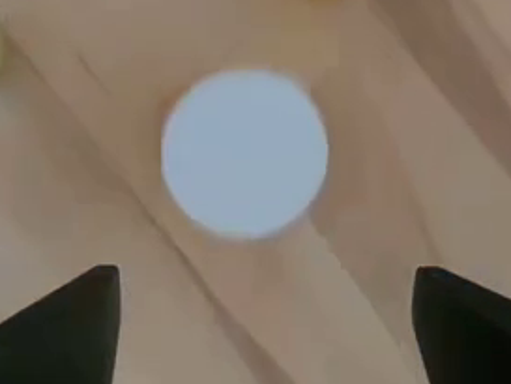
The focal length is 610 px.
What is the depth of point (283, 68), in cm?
22.3
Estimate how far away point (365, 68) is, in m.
0.228
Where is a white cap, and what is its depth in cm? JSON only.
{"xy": [244, 132], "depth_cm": 15.6}
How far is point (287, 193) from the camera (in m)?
0.161
